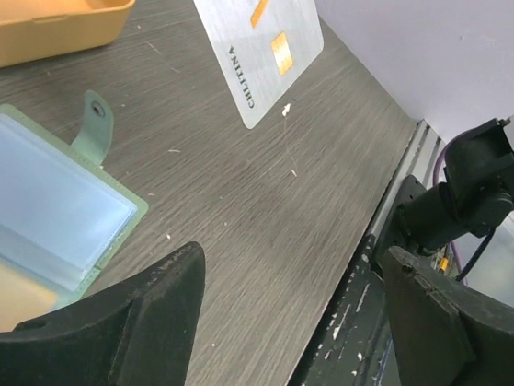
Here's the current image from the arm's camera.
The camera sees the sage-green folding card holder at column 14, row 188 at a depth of 21.6 cm.
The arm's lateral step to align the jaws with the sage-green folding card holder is 15.4 cm left.
